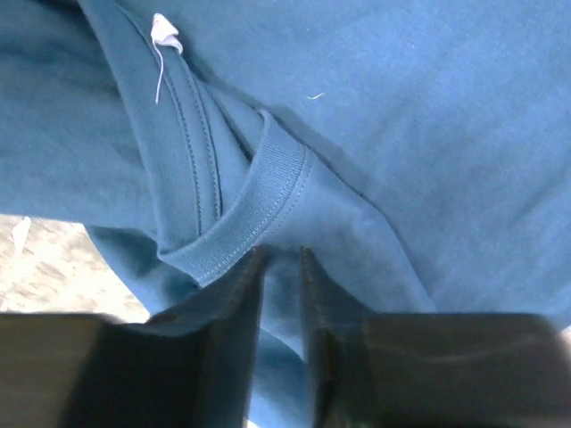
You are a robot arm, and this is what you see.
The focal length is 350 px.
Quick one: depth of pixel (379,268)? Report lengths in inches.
Around 5.8 in.

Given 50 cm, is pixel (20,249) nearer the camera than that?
yes

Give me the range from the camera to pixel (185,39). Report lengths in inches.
Roughly 5.7 in from the viewpoint.

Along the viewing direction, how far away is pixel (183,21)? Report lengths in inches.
5.6 in or so.

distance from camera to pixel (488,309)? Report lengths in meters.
It's 0.181 m away.

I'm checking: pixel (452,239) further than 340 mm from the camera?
no

